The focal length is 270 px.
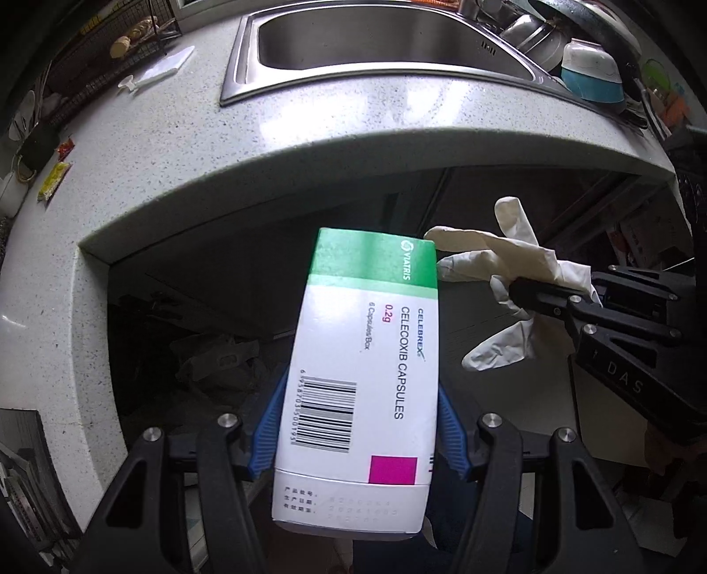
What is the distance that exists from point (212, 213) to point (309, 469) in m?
0.174

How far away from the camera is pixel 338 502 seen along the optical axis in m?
0.068

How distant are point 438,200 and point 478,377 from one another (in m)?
0.708

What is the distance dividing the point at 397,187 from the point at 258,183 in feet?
0.465

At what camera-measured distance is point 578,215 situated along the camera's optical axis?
49.5cm

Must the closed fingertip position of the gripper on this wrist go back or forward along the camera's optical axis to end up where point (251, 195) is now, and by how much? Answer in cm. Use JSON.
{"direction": "forward", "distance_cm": 3.5}

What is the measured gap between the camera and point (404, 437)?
78 millimetres

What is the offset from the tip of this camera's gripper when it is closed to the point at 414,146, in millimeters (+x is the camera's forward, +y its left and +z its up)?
(34, -40, 139)

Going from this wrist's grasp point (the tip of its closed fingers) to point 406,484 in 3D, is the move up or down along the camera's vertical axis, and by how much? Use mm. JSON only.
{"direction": "down", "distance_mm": 26}

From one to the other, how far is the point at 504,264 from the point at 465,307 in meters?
0.812

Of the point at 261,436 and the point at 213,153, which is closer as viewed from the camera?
the point at 261,436

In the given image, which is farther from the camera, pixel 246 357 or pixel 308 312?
pixel 246 357

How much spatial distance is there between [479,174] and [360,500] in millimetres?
314

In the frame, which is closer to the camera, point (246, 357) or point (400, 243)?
point (400, 243)

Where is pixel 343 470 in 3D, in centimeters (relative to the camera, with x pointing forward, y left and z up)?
(7.3, 0.4, -5.5)

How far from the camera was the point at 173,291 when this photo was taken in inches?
11.17

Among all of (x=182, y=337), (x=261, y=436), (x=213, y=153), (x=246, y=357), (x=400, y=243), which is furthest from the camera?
(x=246, y=357)

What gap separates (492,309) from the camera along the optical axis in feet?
2.881

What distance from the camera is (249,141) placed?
14.5 centimetres

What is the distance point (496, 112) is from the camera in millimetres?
168

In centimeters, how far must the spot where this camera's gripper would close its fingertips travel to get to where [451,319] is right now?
79.6

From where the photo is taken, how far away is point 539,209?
406 millimetres

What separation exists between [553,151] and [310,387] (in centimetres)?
29.4

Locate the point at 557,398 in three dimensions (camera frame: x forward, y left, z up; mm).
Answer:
(792, -793, -408)

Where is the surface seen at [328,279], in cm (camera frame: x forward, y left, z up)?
(10.2, 1.1, 0.6)

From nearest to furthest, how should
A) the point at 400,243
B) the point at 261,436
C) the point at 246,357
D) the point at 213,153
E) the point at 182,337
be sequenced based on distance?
1. the point at 261,436
2. the point at 400,243
3. the point at 213,153
4. the point at 182,337
5. the point at 246,357

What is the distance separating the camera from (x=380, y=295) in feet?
0.328
